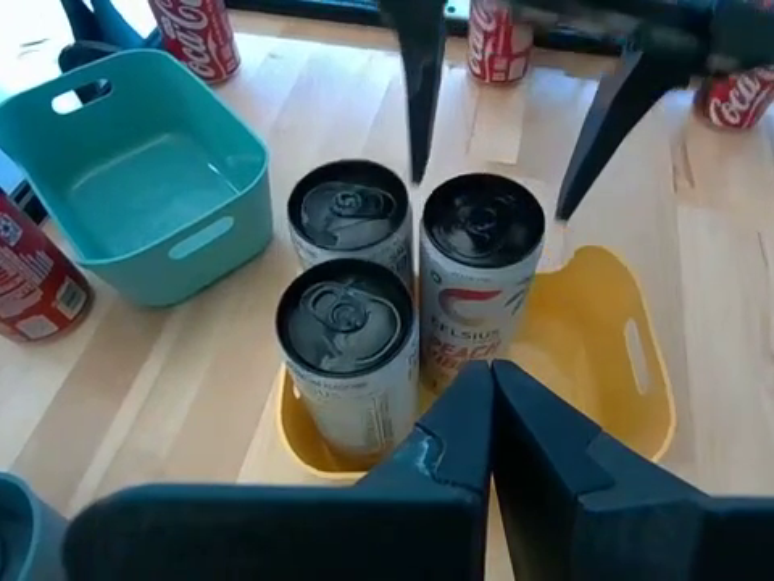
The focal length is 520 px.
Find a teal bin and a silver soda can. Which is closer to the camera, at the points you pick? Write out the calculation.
Teal bin: pixel (145, 163), depth ≈ 46.7 cm
Silver soda can: pixel (481, 236), depth ≈ 22.9 cm
Compare the depths: 22.9 < 46.7
Closer: silver soda can
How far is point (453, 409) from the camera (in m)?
0.08
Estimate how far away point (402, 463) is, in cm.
6.4
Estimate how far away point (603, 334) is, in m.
0.35
